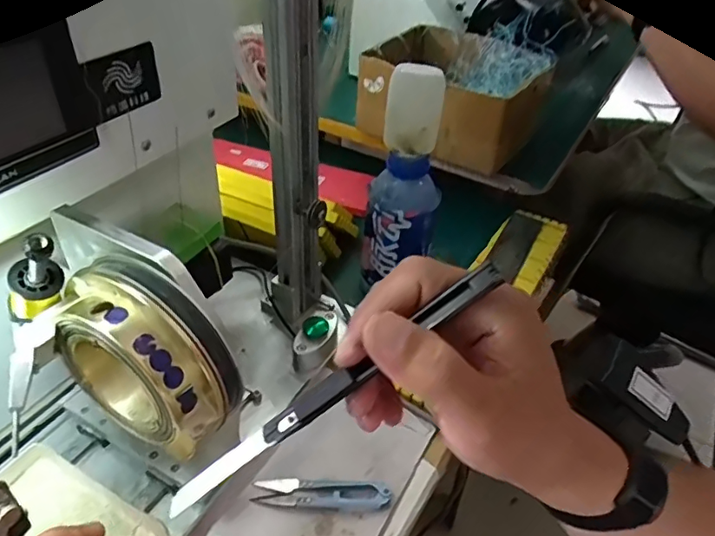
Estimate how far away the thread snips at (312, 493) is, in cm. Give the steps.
Edges: (252, 498), (391, 503)
Actual size: about 10.5 cm
Size in pixels = sqrt((391 - 252)^2 + (503 - 498)^2) = 139 px
Focal length: about 550 px
Distance from the camera = focal length * actual size / size in pixels = 550 * 10.5 / 139 = 41.5 cm
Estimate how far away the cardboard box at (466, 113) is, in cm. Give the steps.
Edges: (360, 54), (539, 116)
Actual size: about 23.8 cm
Size in pixels = sqrt((539 - 360)^2 + (116 - 54)^2) = 189 px
Distance from the camera = focal length * actual size / size in pixels = 550 * 23.8 / 189 = 69.3 cm
